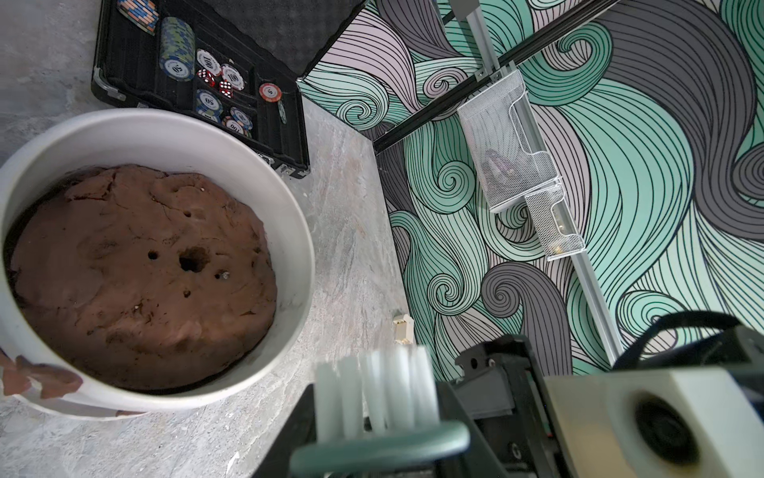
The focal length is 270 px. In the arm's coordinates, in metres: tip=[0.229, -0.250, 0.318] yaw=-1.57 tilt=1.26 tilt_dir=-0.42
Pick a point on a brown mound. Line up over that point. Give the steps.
Brown mound: at (136, 273)
Going straight down, the gripper lands at: (202, 409)
Gap right in the image ≈ -0.054 m
Gap up in the image ≈ 0.084 m
Image right, in the arm's axes = (cos(yaw), sin(yaw)) = (cos(-1.57), sin(-1.57)) = (0.001, -1.000)
Image up, in the arm's axes = (-sin(yaw), cos(yaw)) = (1.000, 0.001)
Move = gap right * image right + gap up * image up = -0.054 * (0.001, -1.000) + 0.084 * (1.000, 0.001) = (0.084, 0.054) m
Target = tip + move = (0.229, -0.250) + (0.084, 0.054) = (0.313, -0.196) m
Distance to move = sqrt(0.084^2 + 0.054^2) = 0.100 m
Already lined up (within 0.02 m)? 0.100 >= 0.02, so no
